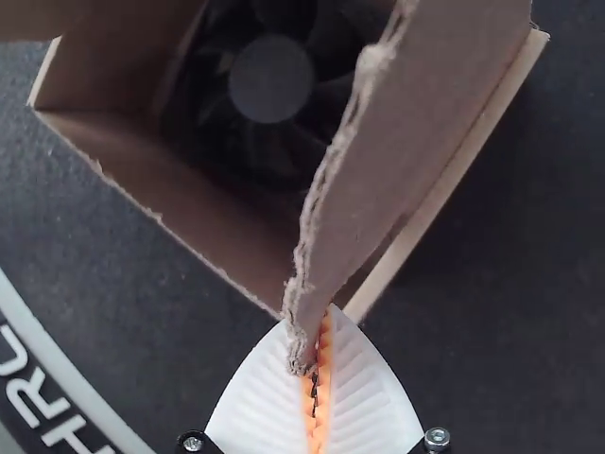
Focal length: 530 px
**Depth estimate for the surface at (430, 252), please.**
23.9 cm

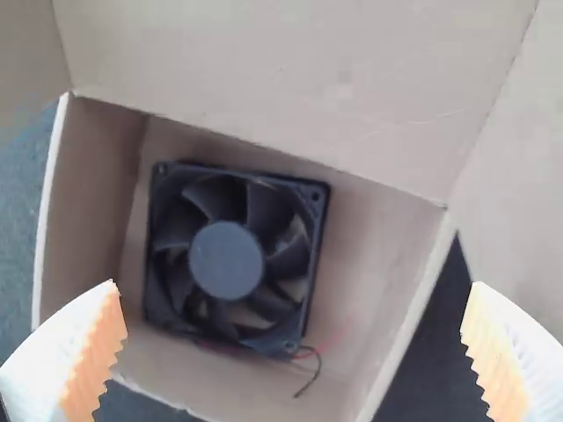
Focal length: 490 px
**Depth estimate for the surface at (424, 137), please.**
15.3 cm

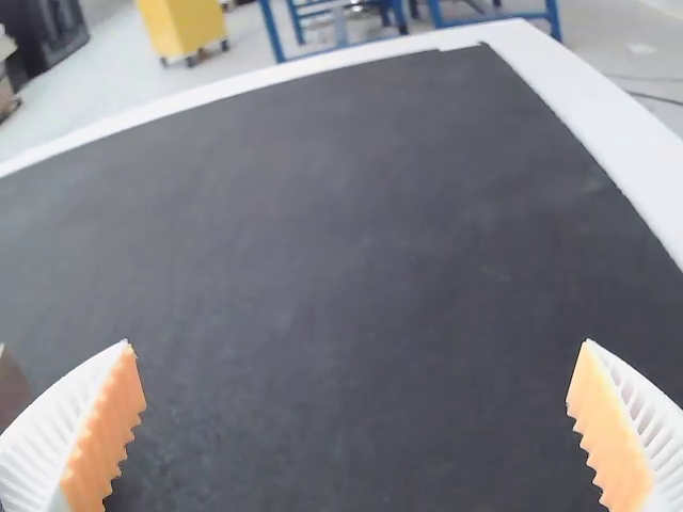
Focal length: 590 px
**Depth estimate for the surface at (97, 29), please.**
632.2 cm

